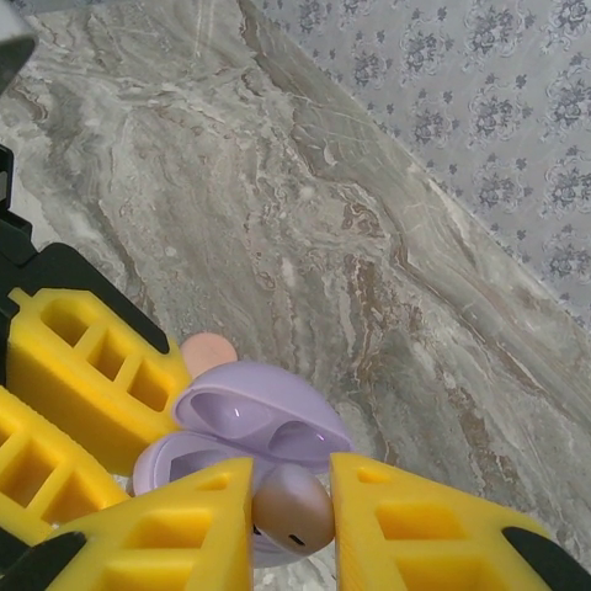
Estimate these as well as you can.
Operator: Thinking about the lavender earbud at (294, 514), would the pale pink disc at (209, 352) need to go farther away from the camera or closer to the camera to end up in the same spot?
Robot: closer
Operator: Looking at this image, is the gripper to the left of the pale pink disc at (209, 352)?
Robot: no
